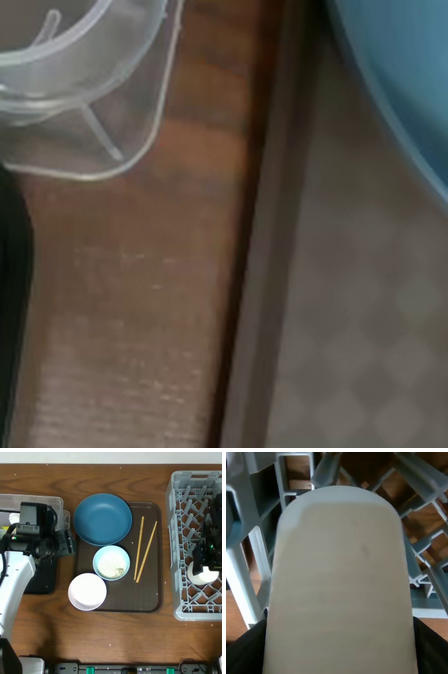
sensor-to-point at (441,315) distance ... 233 mm
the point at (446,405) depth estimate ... 232 mm
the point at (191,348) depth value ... 221 mm
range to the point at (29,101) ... 204 mm
